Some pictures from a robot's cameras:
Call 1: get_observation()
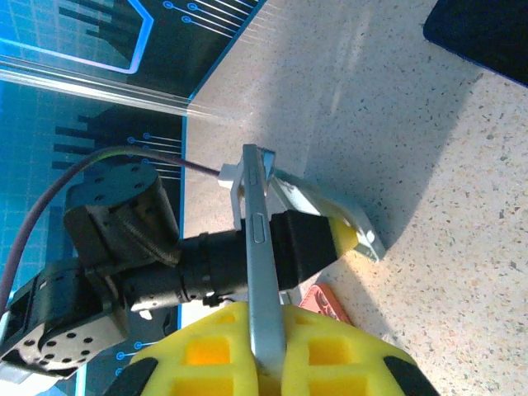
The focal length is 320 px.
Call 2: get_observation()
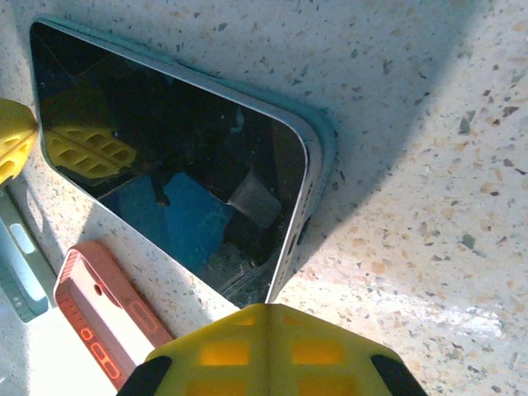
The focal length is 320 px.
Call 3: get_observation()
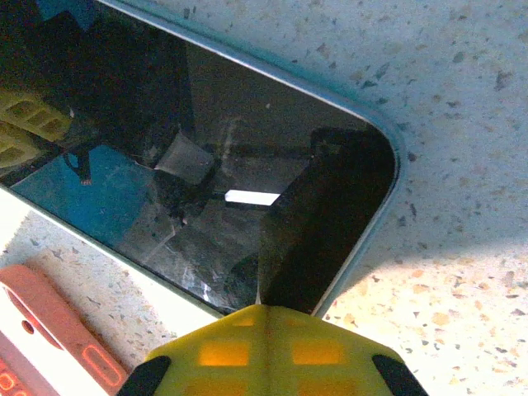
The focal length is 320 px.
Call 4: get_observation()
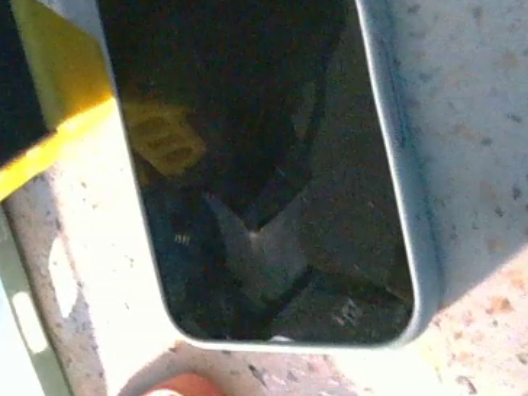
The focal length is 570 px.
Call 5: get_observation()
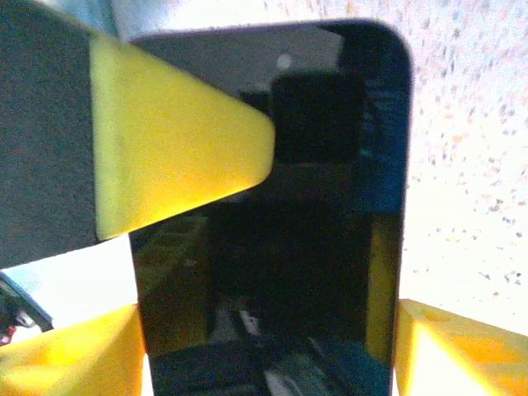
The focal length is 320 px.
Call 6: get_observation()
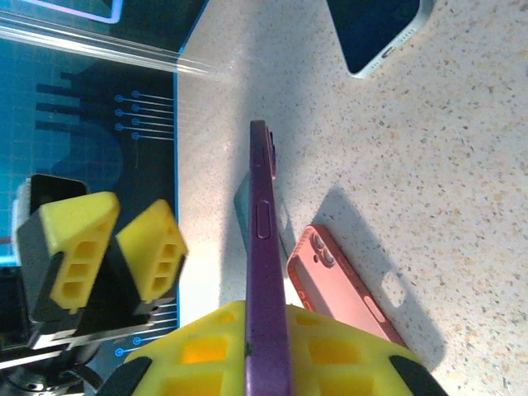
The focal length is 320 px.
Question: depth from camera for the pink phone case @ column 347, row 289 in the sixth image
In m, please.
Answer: 0.273

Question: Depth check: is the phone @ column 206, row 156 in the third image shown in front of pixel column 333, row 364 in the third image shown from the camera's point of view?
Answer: nope

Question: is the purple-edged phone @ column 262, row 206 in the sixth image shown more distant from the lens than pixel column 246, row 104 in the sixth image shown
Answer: nope

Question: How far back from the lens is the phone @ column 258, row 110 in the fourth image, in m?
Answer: 0.129

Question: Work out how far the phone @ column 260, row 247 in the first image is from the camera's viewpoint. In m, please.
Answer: 0.096

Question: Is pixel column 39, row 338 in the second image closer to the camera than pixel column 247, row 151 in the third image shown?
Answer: nope

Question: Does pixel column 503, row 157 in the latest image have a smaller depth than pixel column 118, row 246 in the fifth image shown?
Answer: yep

